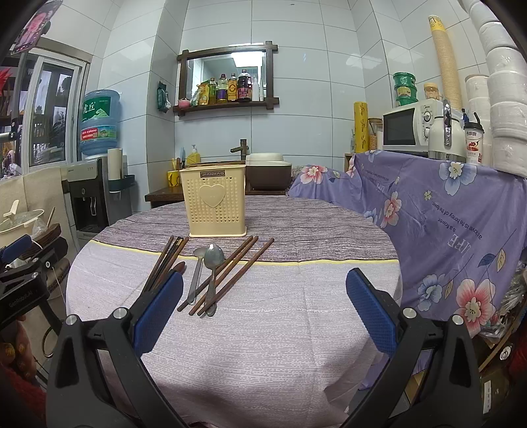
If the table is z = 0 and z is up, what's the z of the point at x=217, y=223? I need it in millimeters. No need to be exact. 31 millimeters
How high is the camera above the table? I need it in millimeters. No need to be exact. 178 millimeters
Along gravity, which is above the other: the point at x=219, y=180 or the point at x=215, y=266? the point at x=219, y=180
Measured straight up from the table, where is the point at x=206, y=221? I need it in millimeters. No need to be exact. 36 millimeters
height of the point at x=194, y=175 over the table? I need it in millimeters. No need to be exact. 139 millimeters
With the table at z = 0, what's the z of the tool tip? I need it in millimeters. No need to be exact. 106 millimeters
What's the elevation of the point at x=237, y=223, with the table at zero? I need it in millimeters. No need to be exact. 29 millimeters
